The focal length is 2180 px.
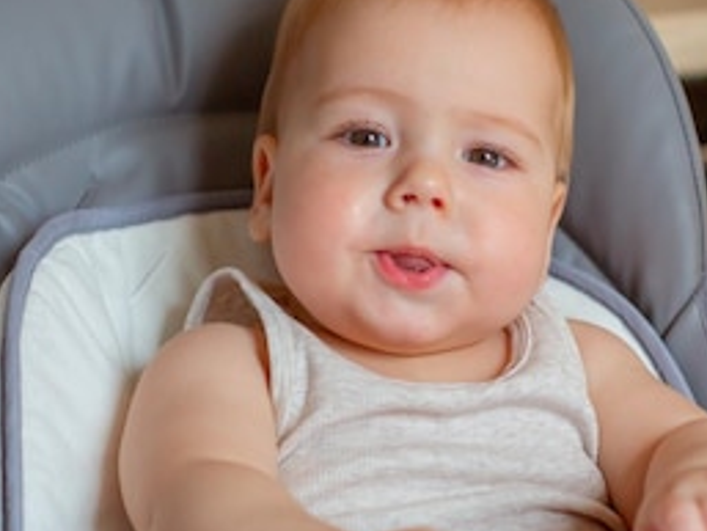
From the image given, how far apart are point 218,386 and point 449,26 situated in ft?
0.78

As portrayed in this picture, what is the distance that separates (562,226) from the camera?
1370 millimetres

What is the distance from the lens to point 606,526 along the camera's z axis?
47.9 inches

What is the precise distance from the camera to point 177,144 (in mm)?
1339

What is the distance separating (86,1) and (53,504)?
1.02 ft

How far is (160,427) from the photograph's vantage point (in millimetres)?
1151

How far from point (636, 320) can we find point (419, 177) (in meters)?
0.22

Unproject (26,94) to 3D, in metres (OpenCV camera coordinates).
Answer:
(-0.19, -0.10, 1.29)

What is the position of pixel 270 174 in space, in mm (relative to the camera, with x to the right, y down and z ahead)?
(-48, -52, 1260)

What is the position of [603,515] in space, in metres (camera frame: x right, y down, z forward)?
(0.14, 0.14, 1.21)

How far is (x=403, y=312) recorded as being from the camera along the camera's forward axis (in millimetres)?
1186

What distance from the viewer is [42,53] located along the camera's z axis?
1.29 m

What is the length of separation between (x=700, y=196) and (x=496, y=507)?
255mm

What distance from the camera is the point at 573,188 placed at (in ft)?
4.44

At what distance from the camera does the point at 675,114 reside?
1.33 m

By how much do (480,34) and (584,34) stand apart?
0.48 feet

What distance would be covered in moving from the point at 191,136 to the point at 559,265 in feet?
0.79

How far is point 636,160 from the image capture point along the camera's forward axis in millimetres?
1326
